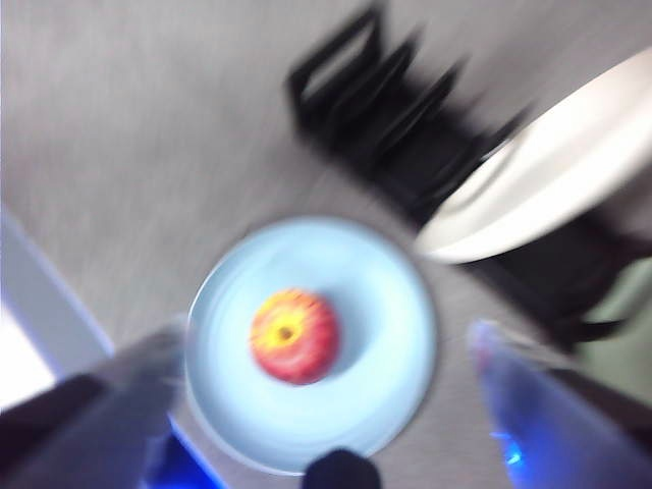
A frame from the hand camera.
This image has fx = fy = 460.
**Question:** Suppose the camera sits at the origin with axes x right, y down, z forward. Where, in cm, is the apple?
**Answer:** (-2.7, 6.2, 32.6)

